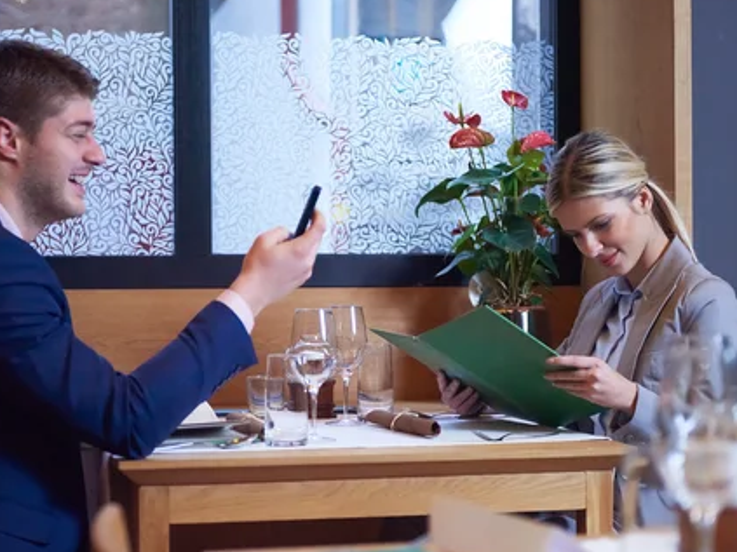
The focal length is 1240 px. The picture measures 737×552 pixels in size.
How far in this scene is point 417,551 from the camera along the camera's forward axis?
3.95ft

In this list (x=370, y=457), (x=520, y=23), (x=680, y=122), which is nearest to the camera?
(x=370, y=457)

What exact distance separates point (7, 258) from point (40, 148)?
0.31 m

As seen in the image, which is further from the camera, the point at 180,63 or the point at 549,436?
the point at 180,63

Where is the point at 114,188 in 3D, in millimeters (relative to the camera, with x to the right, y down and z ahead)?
(-647, -222, 3143)

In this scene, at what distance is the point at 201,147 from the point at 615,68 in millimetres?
1071

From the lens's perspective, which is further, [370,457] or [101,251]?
[101,251]

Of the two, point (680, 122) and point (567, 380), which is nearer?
point (567, 380)

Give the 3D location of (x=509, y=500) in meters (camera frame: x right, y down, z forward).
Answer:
(0.24, 0.38, 2.09)

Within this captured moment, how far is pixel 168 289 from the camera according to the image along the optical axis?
3.13 m

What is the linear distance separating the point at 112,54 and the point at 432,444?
5.01 feet

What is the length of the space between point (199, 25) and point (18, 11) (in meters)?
0.45

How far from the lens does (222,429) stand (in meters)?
2.25

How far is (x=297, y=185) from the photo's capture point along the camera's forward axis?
10.6 ft

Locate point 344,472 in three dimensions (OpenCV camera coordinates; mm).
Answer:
(-40, 322, 2033)

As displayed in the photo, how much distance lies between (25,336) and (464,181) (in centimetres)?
156

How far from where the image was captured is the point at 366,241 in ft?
10.7

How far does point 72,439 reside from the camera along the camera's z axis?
1746 millimetres

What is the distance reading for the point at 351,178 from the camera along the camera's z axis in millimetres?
3264

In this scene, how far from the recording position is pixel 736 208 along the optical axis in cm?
307

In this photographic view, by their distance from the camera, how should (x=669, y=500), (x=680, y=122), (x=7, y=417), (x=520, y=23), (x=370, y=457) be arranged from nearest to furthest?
(x=669, y=500), (x=7, y=417), (x=370, y=457), (x=680, y=122), (x=520, y=23)

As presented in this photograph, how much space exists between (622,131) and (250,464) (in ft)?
5.09

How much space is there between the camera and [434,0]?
10.9ft
